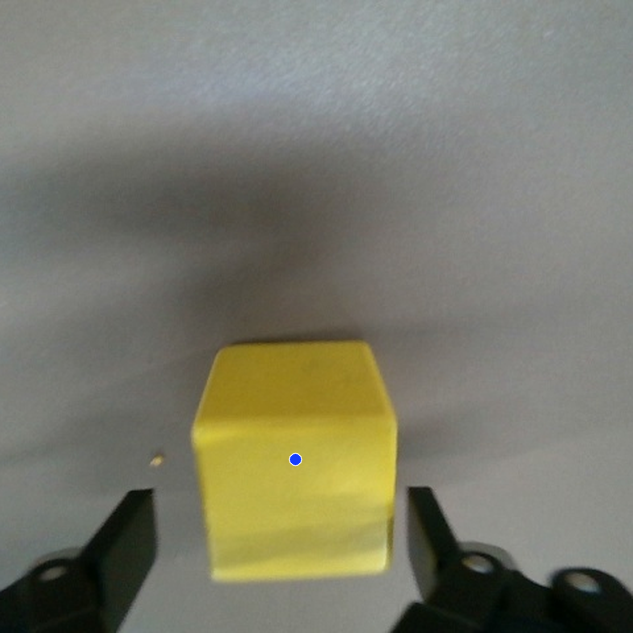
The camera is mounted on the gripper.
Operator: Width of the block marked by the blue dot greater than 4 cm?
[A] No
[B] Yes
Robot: [B] Yes
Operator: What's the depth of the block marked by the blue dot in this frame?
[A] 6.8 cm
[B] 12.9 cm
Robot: [B] 12.9 cm
